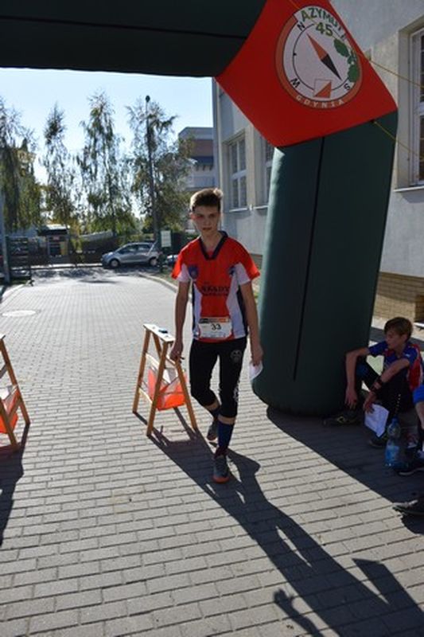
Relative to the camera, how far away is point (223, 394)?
3652 millimetres

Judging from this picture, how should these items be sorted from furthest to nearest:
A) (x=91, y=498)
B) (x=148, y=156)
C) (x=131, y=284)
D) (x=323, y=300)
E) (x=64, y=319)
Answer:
(x=148, y=156) → (x=131, y=284) → (x=64, y=319) → (x=323, y=300) → (x=91, y=498)

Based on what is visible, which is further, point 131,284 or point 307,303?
point 131,284

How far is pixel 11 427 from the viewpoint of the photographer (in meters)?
4.29

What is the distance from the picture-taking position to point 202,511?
130 inches

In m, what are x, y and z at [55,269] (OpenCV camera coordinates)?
(-8.99, -2.81, 30.05)

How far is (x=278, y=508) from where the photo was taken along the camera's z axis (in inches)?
131

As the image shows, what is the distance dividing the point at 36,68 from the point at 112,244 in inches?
1268

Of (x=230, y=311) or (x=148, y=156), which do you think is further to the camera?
(x=148, y=156)

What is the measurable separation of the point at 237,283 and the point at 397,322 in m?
1.53

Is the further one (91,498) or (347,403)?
(347,403)

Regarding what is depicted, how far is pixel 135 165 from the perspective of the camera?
32.9 meters

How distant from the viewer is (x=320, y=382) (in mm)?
4555

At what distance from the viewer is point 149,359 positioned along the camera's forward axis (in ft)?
16.9

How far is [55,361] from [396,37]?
689 cm

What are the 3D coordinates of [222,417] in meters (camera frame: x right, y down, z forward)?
(0.07, 0.71, 3.73)

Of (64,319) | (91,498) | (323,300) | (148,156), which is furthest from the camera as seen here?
(148,156)

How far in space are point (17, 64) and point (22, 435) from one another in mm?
2962

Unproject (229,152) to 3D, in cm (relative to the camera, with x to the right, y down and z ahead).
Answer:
(55, -520, 1644)

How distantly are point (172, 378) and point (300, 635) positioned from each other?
2.70 m

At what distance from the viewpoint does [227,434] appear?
3.75 m

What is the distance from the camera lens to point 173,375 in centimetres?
479

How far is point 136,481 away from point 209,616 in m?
1.43
